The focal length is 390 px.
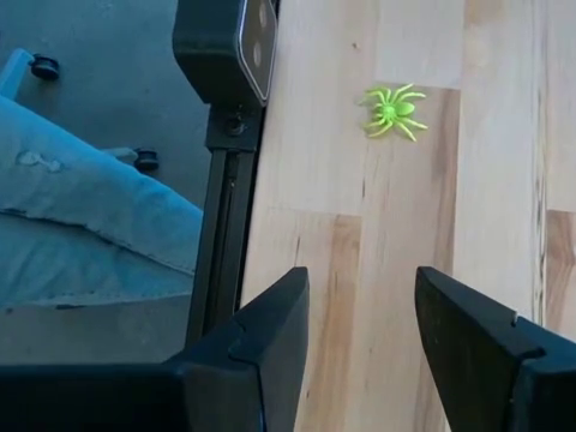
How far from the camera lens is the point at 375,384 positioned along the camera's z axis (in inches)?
6.64

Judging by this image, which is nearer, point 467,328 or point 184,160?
point 467,328

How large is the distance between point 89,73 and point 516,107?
4.295ft

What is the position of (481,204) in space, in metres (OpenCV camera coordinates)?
(0.092, -0.005, 0.176)

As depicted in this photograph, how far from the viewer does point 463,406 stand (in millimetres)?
74

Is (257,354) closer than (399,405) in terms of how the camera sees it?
Yes

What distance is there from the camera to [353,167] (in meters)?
0.185

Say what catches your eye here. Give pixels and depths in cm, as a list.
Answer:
- green spider [393,111]: 18.4 cm

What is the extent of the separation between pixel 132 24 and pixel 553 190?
1.351 metres

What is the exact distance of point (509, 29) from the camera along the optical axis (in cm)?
18.9

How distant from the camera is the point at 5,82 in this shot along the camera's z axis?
1141 mm

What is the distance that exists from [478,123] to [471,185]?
0.105 ft

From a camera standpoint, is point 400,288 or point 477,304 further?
point 400,288

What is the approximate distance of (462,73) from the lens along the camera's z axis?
0.614 feet

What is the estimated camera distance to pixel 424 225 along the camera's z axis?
177 mm

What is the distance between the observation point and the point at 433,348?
89 millimetres

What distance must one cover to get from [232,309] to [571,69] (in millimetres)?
205

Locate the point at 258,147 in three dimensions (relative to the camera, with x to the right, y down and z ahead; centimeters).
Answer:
(-1.4, -3.3, 19.2)
